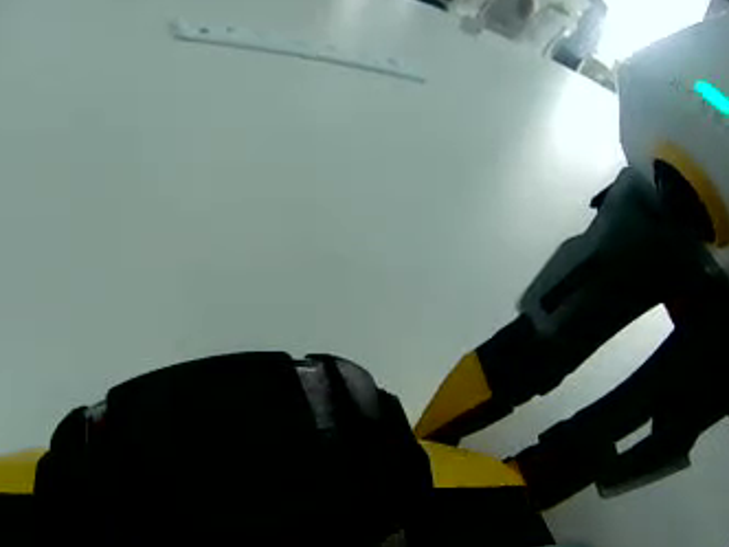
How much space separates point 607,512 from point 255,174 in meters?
0.27

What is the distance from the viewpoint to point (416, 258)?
10.49 inches

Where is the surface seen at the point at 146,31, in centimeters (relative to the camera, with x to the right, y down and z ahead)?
(-19.1, -22.0, 34.7)

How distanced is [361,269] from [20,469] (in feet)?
0.61

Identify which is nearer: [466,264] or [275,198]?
[275,198]

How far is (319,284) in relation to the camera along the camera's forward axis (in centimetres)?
22.1

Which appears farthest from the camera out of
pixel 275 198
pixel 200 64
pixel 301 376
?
pixel 200 64

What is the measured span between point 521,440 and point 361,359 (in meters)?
0.09

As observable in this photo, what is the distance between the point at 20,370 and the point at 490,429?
19.5 cm

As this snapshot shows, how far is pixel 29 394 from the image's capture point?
12.5 cm

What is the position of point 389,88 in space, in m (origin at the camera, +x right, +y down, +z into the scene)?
(0.031, -0.185, 0.449)

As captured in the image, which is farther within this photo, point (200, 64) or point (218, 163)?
point (200, 64)

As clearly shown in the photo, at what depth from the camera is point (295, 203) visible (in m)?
0.26

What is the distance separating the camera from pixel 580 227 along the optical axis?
0.41 metres

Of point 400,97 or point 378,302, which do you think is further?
point 400,97

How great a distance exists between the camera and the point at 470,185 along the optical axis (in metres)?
0.36

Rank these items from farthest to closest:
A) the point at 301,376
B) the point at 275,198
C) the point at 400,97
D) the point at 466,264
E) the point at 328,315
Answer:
1. the point at 400,97
2. the point at 466,264
3. the point at 275,198
4. the point at 328,315
5. the point at 301,376

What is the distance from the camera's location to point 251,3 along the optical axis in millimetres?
517

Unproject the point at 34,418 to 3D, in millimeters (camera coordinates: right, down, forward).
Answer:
(-105, 52, 120)

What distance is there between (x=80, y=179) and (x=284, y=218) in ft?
0.36

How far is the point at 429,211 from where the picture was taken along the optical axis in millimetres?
307

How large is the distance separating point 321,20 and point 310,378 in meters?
0.59

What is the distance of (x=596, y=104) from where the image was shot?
102.4 centimetres
